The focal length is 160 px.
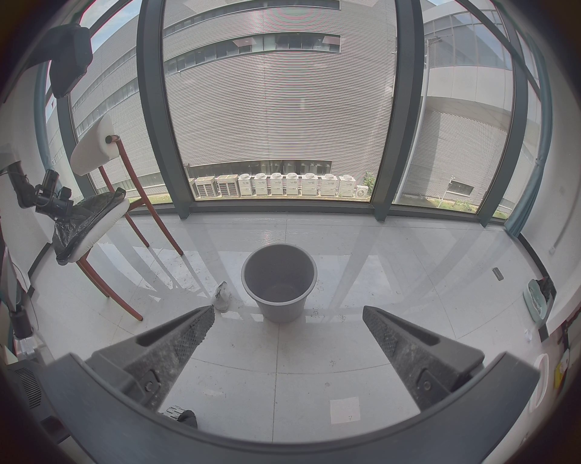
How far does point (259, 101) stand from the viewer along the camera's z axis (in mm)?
692

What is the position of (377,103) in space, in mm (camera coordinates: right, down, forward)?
(489, -721, 644)

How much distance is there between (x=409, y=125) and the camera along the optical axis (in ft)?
1.832

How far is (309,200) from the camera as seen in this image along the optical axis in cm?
106.6

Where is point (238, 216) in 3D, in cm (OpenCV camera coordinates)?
(-35.5, -11.3, 106.5)

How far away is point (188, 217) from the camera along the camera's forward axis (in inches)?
42.67

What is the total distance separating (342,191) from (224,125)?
85.4cm

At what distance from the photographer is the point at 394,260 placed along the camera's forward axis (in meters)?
0.742

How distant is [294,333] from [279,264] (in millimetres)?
269

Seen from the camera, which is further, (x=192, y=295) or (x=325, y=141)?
(x=325, y=141)

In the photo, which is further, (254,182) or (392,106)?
(254,182)

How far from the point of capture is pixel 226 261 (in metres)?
0.774

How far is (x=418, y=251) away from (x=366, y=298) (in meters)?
0.509

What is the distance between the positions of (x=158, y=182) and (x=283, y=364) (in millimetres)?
1442

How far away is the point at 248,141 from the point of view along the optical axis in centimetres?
84.2

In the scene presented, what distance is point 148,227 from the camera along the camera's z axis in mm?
1009

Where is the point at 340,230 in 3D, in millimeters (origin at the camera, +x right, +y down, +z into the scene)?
(310, -16, 937)

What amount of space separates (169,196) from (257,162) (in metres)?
0.822

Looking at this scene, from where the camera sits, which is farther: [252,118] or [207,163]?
[207,163]

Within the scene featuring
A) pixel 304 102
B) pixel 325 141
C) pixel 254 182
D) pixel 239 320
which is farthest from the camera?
pixel 254 182

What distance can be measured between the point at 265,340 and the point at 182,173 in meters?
1.140

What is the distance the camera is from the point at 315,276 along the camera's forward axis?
1.453ft

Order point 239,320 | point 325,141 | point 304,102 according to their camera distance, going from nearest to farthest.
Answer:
1. point 239,320
2. point 304,102
3. point 325,141
